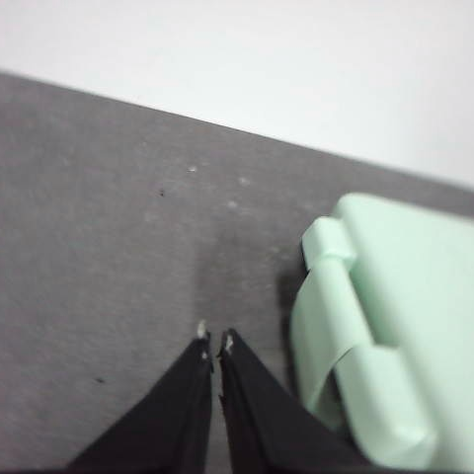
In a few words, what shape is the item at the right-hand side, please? Boxy, with rounded corners
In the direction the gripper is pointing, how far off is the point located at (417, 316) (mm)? 86
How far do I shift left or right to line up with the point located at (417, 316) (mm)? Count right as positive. 101
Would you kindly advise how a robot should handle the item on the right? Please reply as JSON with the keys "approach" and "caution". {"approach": "Move in slowly from above and close gently on the raised bar along its near side", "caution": "The bar may be hinged, so check whether it moves before lifting"}
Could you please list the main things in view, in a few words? Pale green boxy object, dark gripper fingers, grey surface, white background
